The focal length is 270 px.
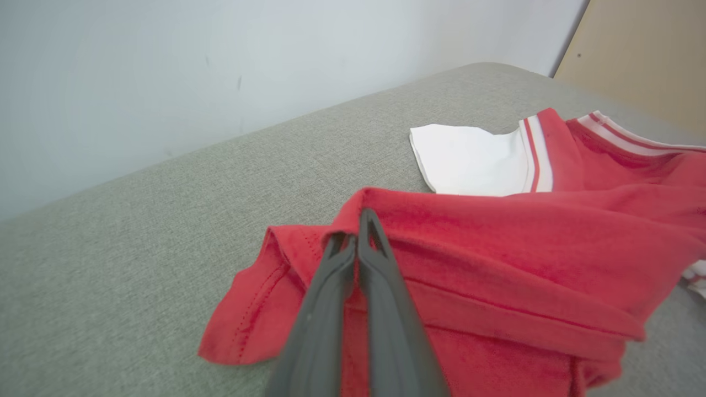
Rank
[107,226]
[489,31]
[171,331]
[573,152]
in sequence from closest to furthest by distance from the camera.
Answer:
[171,331], [107,226], [573,152], [489,31]

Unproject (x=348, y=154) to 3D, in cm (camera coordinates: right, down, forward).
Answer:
(-0.4, -5.3, 24.9)

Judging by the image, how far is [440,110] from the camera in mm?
345

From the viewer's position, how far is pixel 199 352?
4.30 inches

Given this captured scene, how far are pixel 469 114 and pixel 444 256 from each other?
27.4 centimetres

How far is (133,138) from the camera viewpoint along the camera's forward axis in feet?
1.057

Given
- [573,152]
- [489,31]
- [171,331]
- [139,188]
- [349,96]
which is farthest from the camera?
[489,31]

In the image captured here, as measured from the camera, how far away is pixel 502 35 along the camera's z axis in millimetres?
664

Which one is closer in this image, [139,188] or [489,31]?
[139,188]

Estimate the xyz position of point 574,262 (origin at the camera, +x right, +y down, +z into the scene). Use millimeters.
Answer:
(118, 27, 137)

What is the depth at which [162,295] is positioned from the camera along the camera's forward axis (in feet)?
0.449

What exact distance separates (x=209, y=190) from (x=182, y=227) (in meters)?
0.040

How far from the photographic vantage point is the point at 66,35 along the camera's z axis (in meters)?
0.238

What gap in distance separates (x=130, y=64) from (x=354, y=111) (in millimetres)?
257

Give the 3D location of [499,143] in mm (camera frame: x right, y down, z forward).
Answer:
(151, -69, 271)

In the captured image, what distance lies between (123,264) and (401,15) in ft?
1.756

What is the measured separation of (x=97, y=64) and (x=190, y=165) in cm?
17.7

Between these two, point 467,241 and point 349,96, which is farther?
point 349,96

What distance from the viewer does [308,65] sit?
1.346 ft

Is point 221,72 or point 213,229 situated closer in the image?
point 213,229

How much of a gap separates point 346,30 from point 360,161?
29.8cm

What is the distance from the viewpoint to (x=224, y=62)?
0.339 m

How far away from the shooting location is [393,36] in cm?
47.3
